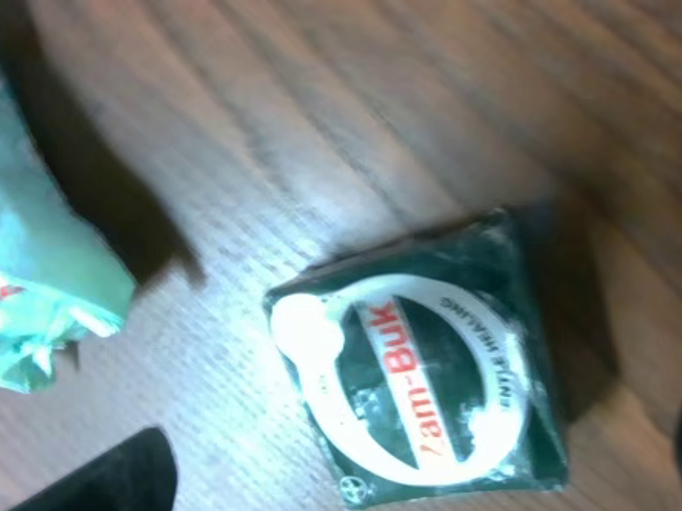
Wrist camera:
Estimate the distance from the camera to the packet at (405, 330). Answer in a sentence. The image puts the packet at (405, 330) at a depth of 11.5 centimeters.
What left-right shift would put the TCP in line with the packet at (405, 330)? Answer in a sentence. The side-to-side move that centers the gripper on the packet at (405, 330) is 0.1 centimeters left.
